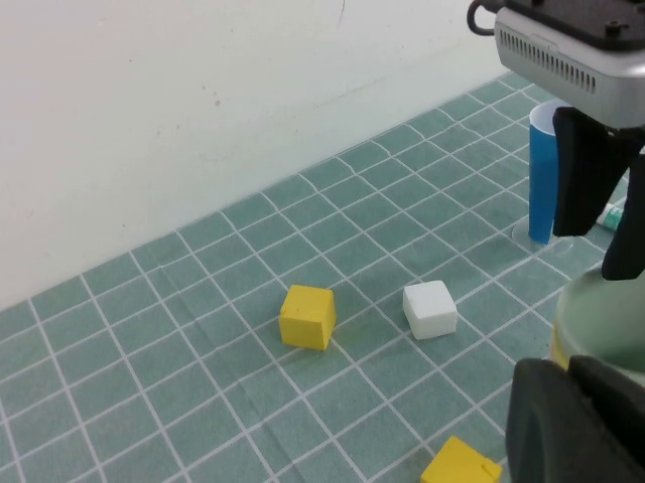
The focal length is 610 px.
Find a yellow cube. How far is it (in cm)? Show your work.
Pixel: (307, 314)
Opposite edges: (303, 347), (312, 286)
Size in the image = sqrt((312 - 303)^2 + (347 - 286)^2) = 62 px
Real size: about 5.0 cm
Distance = focal length * real size / size in the image = 610 * 5.0 / 62 = 49.2 cm
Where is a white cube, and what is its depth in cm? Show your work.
Pixel: (428, 304)
Opposite edges: (424, 283), (436, 336)
Size in the image = sqrt((436 - 424)^2 + (336 - 283)^2) = 54 px
Real size: about 4.3 cm
Distance = focal length * real size / size in the image = 610 * 4.3 / 54 = 48.6 cm
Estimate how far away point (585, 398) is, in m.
0.096
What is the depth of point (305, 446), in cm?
43.3
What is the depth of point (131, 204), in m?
0.593
